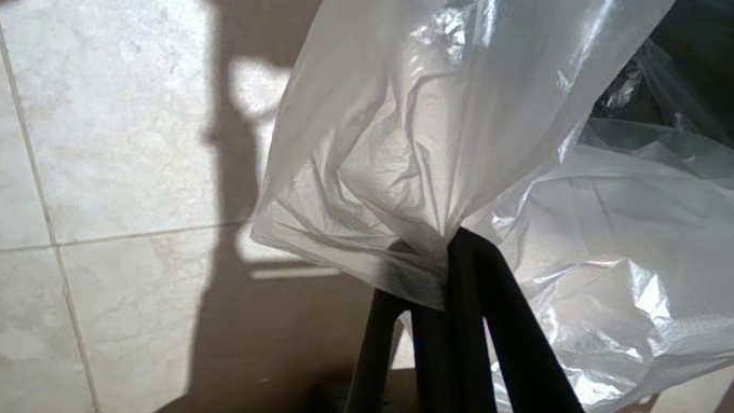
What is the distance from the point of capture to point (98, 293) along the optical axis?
525 mm

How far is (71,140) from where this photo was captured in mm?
457

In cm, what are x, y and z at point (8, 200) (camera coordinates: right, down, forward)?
(-23.9, -0.3, 46.3)

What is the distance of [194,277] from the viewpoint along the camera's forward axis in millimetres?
545

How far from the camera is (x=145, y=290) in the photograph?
21.16 inches

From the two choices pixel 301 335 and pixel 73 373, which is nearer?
pixel 73 373

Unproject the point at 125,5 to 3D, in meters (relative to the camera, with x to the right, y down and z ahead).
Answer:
(-0.144, -0.117, 0.427)

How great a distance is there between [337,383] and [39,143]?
35.2cm

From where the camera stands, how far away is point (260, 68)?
475 mm

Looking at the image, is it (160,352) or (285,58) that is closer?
(285,58)

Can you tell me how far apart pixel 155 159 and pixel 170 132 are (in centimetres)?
2.2

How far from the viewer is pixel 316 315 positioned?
0.611 meters

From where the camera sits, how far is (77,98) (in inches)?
17.50

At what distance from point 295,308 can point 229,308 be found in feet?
0.188

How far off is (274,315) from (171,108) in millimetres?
208

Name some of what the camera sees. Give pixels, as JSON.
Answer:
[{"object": "film", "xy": [442, 104]}]

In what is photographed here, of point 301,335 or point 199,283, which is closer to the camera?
point 199,283

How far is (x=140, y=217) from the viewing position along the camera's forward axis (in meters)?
0.503
